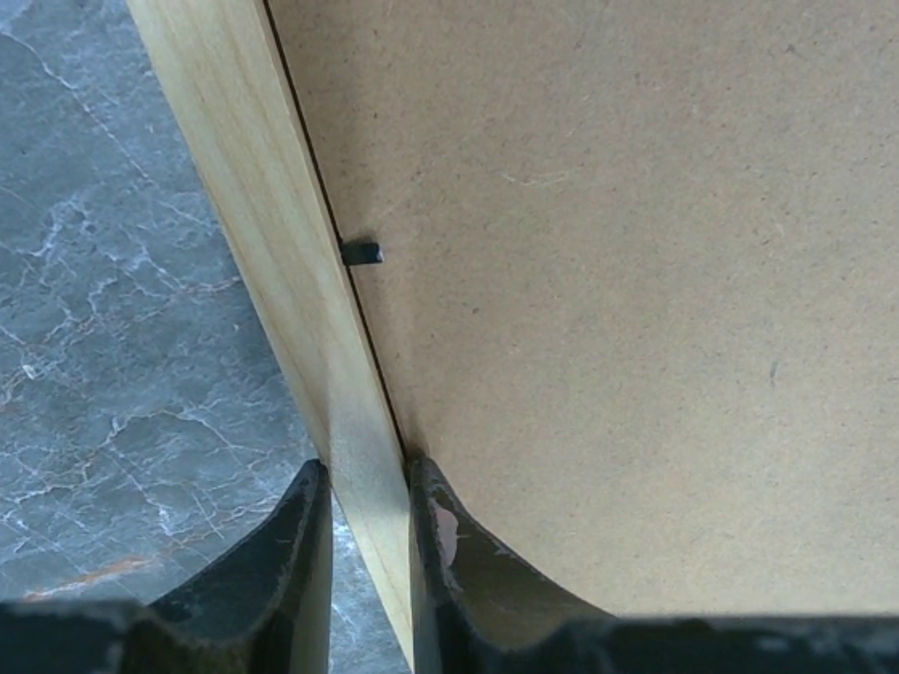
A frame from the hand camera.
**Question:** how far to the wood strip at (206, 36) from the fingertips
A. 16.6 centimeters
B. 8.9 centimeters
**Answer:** B

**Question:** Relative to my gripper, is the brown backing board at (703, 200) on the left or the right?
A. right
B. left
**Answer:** A

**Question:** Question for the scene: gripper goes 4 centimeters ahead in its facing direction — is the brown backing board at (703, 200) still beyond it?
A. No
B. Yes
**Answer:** A

